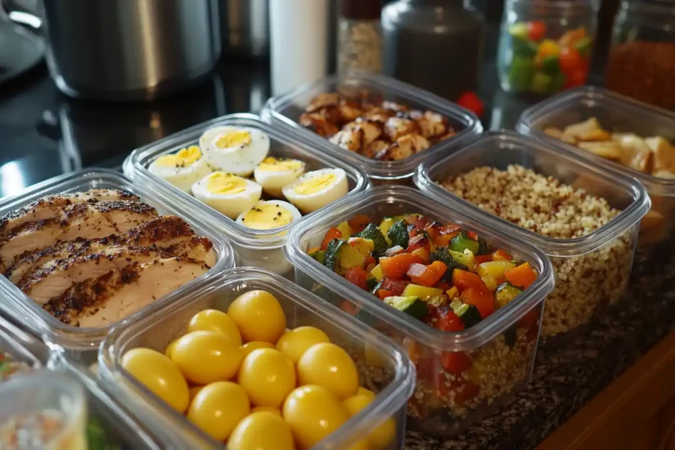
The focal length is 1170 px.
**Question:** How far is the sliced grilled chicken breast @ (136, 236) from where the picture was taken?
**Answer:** 73.4 cm

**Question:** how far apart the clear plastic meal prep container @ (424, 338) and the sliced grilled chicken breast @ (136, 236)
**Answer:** 20.0 cm

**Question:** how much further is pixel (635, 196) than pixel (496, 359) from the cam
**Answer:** 13.7 cm

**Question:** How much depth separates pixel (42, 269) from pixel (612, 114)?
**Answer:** 26.4 cm

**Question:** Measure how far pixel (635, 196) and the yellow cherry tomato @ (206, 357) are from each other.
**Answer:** 34.6 cm

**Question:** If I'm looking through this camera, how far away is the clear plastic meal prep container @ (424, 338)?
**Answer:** 65.3 cm

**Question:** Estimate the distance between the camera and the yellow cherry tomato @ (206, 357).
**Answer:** 62.5 cm

